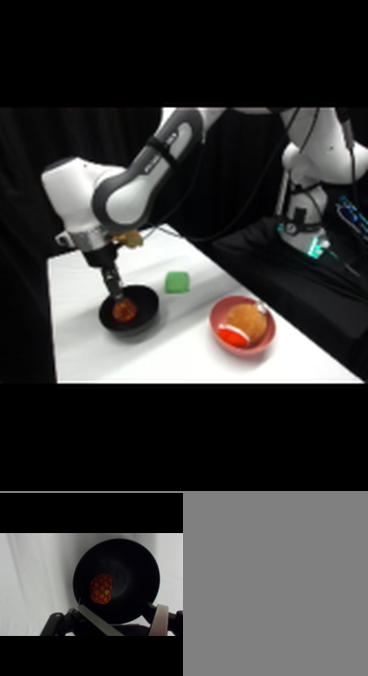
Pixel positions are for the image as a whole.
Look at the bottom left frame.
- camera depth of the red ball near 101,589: 24 cm
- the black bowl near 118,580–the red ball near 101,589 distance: 5 cm
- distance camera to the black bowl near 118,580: 25 cm
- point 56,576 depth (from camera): 25 cm
